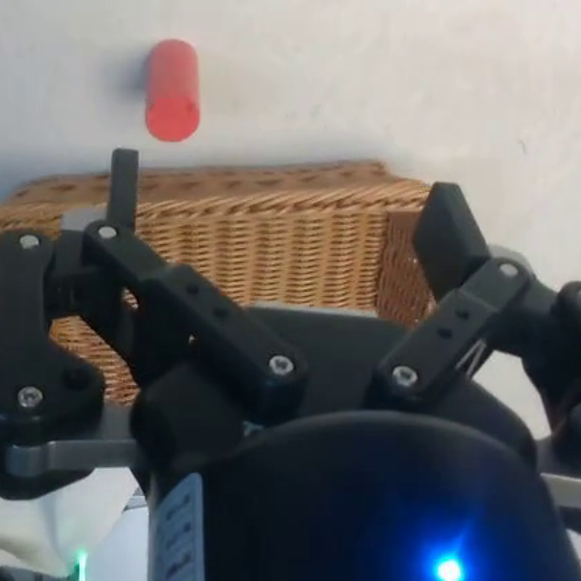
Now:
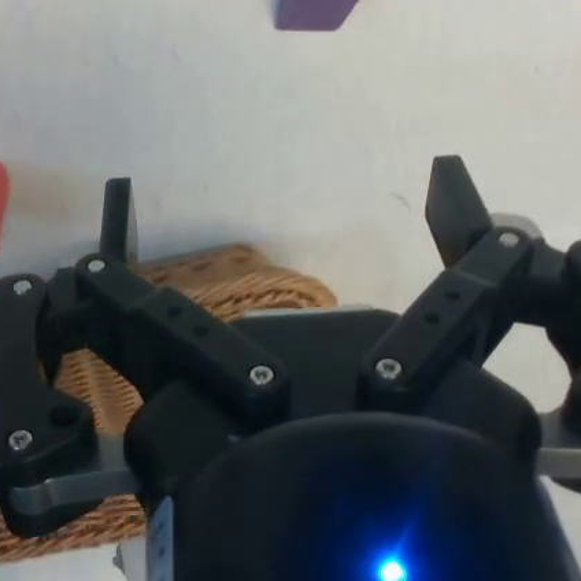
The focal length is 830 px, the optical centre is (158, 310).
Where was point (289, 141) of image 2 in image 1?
[446, 73]
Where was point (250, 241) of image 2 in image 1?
[383, 158]
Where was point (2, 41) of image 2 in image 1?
out of view
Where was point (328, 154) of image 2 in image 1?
[475, 90]
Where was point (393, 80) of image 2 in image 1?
[549, 33]
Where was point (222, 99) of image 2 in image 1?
[402, 24]
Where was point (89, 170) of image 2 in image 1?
[268, 70]
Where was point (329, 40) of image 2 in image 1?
out of view
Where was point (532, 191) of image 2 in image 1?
out of view
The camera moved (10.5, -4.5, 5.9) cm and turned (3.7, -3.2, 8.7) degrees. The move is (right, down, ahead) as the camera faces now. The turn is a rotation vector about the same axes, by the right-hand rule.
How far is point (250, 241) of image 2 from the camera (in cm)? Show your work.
Match in image 1: (383, 158)
Lens distortion: small
With the camera's turn undone = (383, 158) rotated by (-3.7, 3.2, -8.7) degrees = (409, 175)
Parallax in x = 409 - 250 = 159 px
Pixels from centre = 409 - 158 = 251 px
Depth = (focal length · move right - pixels from centre · move ahead) / parallax = (830 · 10.5 - 251 · 5.9) / 159 = (8715 - 1480.9) / 159 = 7234.1 / 159 = 45.5 cm
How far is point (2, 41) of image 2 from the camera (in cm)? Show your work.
Match in image 1: out of view, so can't triangulate
Estimated depth ≈ 37.9 cm
